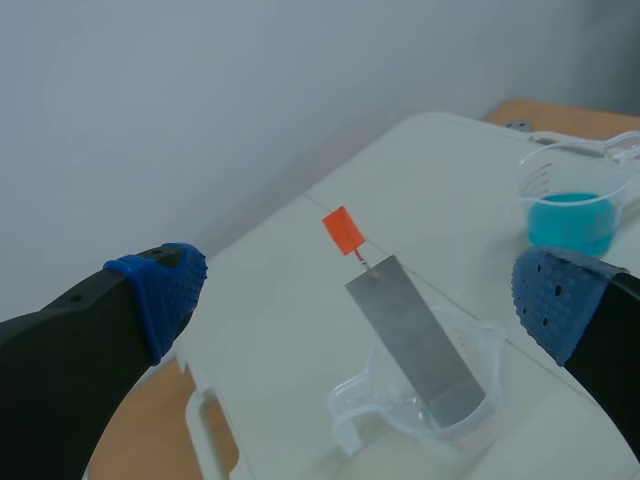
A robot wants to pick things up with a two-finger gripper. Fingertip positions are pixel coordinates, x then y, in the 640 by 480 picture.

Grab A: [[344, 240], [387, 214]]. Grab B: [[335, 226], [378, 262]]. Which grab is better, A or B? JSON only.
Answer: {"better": "B", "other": "finger_hits_object"}

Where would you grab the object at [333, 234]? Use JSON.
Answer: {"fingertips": [[328, 259], [373, 233]]}

